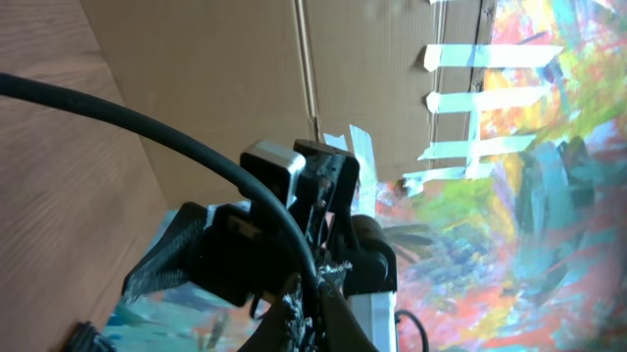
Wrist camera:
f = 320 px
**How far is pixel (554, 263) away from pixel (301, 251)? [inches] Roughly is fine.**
56

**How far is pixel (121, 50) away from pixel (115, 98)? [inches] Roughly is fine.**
4

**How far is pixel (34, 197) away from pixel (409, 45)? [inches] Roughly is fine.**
30

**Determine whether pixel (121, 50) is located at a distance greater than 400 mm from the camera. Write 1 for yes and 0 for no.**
1

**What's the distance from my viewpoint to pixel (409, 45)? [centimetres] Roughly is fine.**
73

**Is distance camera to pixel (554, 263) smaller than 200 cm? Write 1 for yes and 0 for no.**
1

